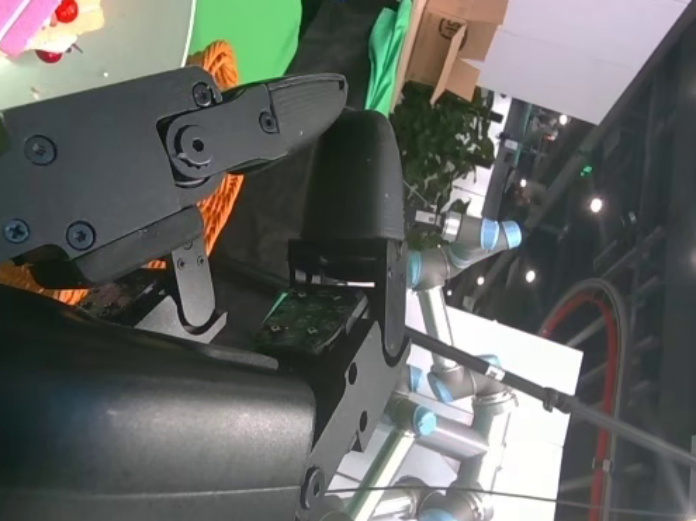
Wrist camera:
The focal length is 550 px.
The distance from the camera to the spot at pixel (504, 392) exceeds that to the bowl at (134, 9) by 1.4 m.
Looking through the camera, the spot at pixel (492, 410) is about 1.7 m away.
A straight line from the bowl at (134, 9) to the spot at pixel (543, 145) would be 6.1 m long.
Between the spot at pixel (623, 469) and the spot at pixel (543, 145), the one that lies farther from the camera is the spot at pixel (543, 145).
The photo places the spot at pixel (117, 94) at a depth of 0.1 m.
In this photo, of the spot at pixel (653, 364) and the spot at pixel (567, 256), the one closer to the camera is the spot at pixel (653, 364).
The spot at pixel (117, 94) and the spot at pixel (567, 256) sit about 6.2 m from each other.
